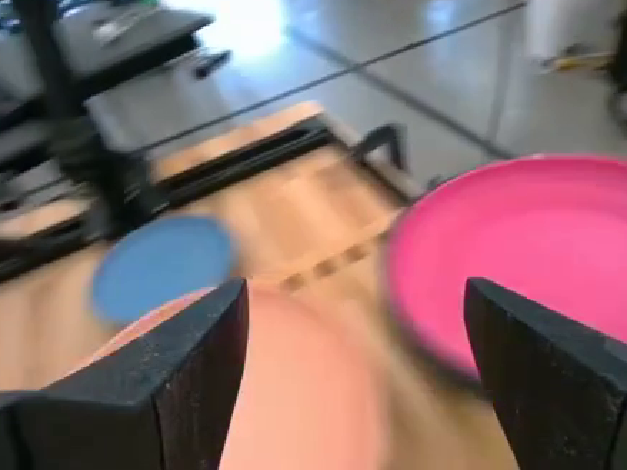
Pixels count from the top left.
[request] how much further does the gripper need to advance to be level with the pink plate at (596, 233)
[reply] 0.19 m
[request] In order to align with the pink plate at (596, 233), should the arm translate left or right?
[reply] right
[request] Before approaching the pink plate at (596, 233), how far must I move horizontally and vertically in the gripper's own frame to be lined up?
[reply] right by 0.17 m, down by 0.06 m
